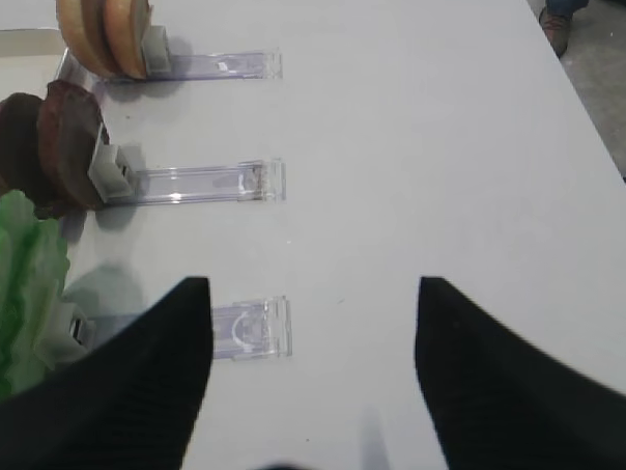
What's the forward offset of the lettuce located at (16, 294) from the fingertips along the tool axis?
99mm from the fingertips.
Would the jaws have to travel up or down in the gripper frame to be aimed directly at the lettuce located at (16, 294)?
It's down.
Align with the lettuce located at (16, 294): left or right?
Left, that's it.
